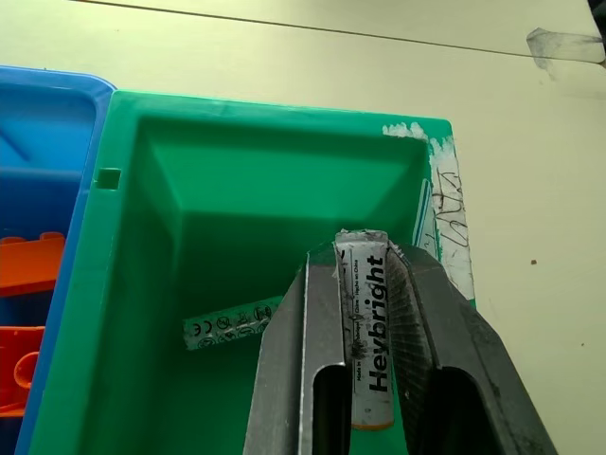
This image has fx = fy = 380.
Judge whether the green bin at (143, 123) lies more than 23 centimeters away from the camera. -> No
Find the depth of the held battery at (362, 323). -> 8.7 centimeters
What depth does the camera see the spot at (106, 114) at? -> 11.0 centimeters
how far apart the spot at (106, 114) and the green bin at (143, 123) -> 1.0 centimeters
Checking: how far is the spot at (205, 68) from my camera right now? -> 21.7 centimeters
Quick one: depth of the spot at (350, 300)? -> 8.9 centimeters
the depth at the spot at (199, 271)? -> 16.0 centimeters
Based on this photo, what's the distance between the held battery at (362, 323) and the spot at (350, 300)? -> 0.6 centimeters
